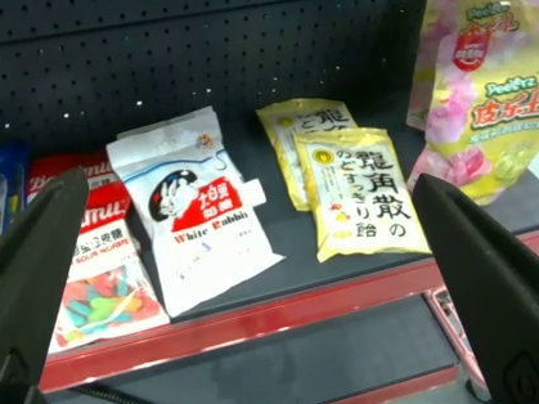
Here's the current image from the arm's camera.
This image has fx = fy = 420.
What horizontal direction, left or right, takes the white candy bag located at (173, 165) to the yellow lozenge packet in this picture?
Right

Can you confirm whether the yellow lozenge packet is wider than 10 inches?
No

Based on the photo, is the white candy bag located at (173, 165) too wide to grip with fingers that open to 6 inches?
No

